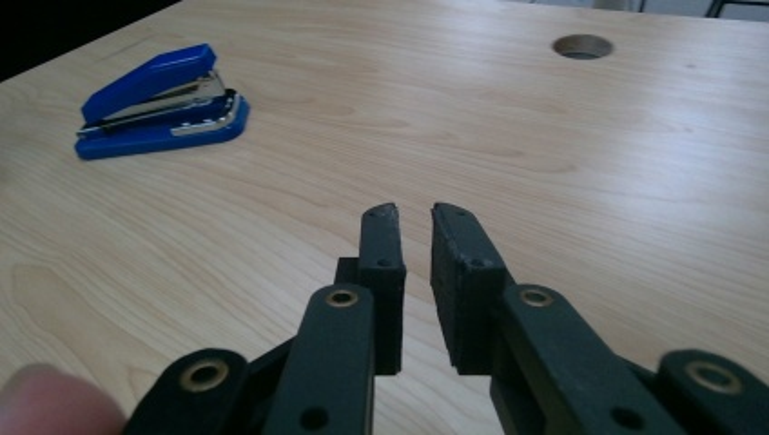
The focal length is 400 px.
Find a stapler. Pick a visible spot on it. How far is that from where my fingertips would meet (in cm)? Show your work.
Where the fingertips would meet: at (414, 247), depth ≈ 11.2 cm
Stapler: at (167, 109), depth ≈ 30.0 cm
Ahead = object depth − fingertip depth = 30.0 − 11.2 = 18.8 cm
Right of the fingertips ≈ -17.4 cm
Down from the fingertips ≈ -9.2 cm
Total distance = √(ahead² + right² + down²) = √(18.8² + (-17.4)² + (-9.2)²) = 27.2 cm
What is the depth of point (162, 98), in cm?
29.3
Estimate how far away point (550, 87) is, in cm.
29.7
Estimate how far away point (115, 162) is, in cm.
30.7
